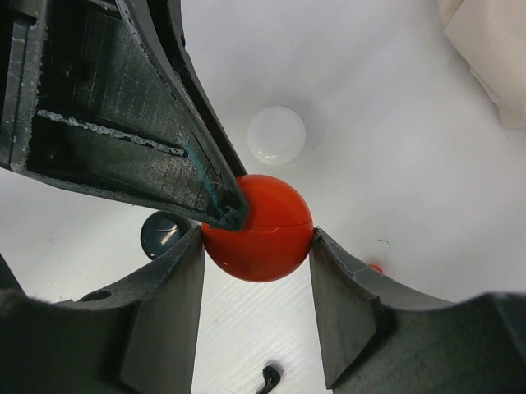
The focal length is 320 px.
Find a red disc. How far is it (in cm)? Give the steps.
Position in the image: (271, 246)
Opposite edges: (230, 273), (293, 188)
Size in pixels = sqrt((293 - 230)^2 + (273 - 188)^2) = 106 px
Physical size: about 4.6 cm
Distance from the camera = focal length * physical size / size in pixels = 320 * 4.6 / 106 = 13.9 cm
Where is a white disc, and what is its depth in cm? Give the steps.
Position in the image: (276, 131)
Opposite edges: (247, 135), (305, 135)
Size in pixels = 305 - 247 = 58 px
Physical size: about 4.8 cm
Distance from the camera = focal length * physical size / size in pixels = 320 * 4.8 / 58 = 26.5 cm
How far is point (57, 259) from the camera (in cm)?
32.2
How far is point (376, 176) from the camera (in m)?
0.261
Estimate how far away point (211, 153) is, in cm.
11.6
